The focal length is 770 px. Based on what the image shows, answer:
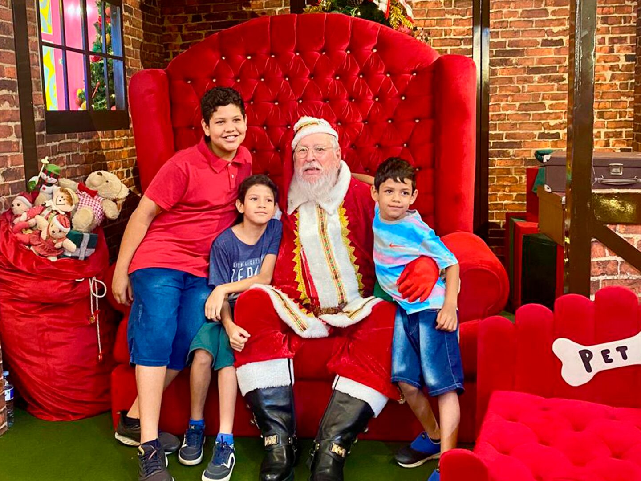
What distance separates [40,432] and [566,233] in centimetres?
240

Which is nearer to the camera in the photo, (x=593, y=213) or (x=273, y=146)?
(x=593, y=213)

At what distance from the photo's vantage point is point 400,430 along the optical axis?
10.3 ft

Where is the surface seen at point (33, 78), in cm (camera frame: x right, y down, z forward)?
(-143, -81, 380)

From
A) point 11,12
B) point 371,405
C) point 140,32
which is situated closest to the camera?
point 371,405

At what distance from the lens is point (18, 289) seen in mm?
3289

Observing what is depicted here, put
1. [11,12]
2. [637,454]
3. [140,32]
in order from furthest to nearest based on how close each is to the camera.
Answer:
[140,32] > [11,12] > [637,454]

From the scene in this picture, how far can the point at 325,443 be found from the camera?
277 centimetres

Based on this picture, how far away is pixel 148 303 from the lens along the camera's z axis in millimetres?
3041

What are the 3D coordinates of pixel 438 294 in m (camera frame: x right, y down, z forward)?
(0.44, 0.20, 2.85)

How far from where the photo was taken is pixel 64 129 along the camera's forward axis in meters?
4.11

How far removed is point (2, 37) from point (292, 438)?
7.08 ft

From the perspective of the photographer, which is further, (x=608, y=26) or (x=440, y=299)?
(x=608, y=26)

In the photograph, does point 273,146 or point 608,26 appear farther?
point 608,26

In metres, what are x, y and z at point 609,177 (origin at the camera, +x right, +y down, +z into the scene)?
(1.24, -0.27, 3.32)

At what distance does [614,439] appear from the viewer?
2.15 metres

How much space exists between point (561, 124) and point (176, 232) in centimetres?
373

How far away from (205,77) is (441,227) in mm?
1445

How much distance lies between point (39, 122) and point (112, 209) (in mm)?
628

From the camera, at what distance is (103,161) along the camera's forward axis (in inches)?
184

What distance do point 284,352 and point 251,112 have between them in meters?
1.53

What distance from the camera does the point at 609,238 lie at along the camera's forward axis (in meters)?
3.07

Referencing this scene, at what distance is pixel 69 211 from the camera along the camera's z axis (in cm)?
347
